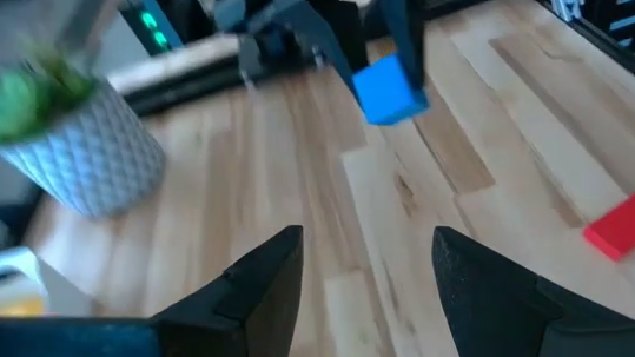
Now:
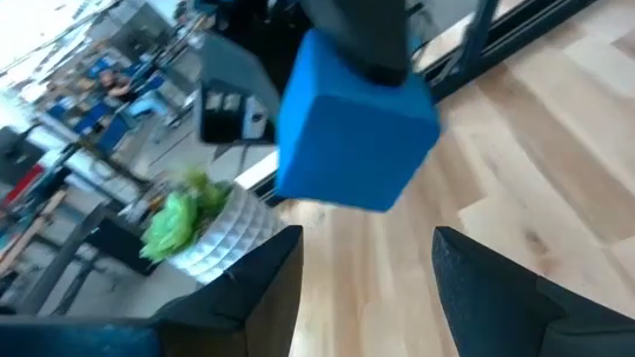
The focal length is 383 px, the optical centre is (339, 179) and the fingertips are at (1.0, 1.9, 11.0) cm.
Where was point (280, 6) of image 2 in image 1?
out of view
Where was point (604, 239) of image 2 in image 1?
[456, 191]
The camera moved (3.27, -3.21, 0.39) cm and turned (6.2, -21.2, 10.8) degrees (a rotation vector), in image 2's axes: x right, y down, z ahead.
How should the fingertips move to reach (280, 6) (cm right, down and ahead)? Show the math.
In image 1: out of view, so can't triangulate
Depth ≈ 14.5 cm
Right of the camera = (x - centre x) · depth / focal length = (280 - 339) · 14.5 / 383 = -2.2 cm
Down from the camera = (y - centre y) · depth / focal length = (6 - 179) · 14.5 / 383 = -6.5 cm
Offset = (right, down, depth) - fingertips = (-2.2, -6.5, 14.5) - (1.0, 1.9, 11.0) = (-3.2, -8.4, 3.5) cm
Between the fingers? no
